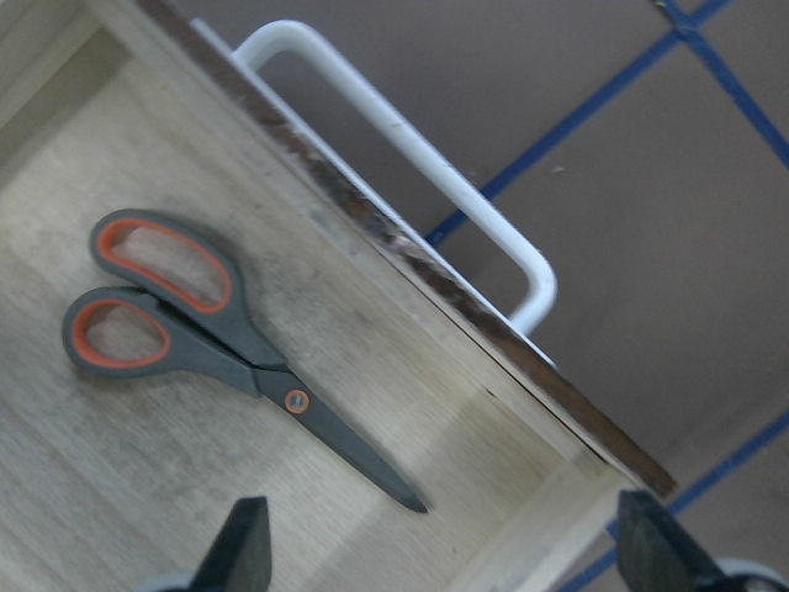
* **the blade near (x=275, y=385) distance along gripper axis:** 10.1 cm.
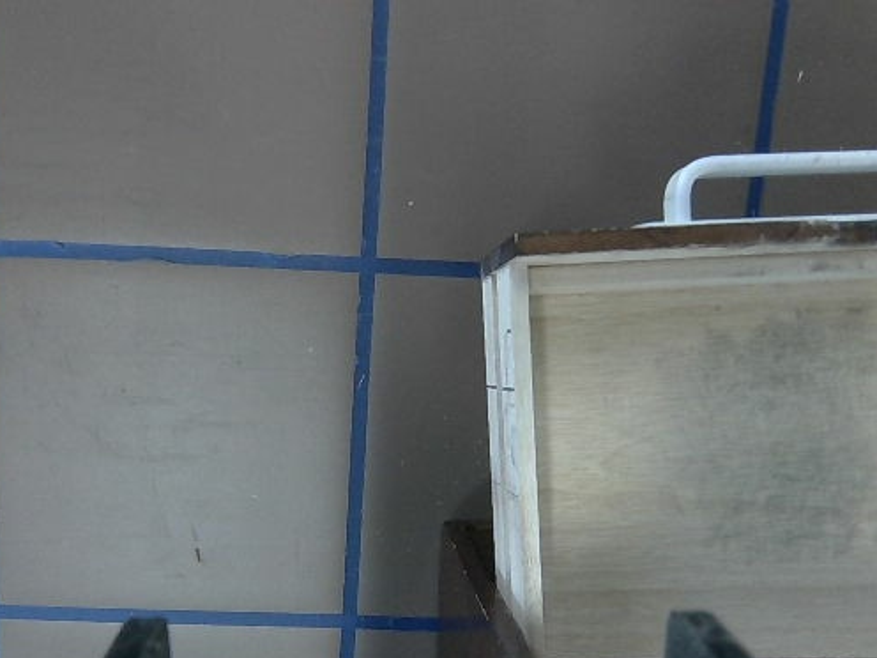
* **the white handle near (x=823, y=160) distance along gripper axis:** 24.7 cm.
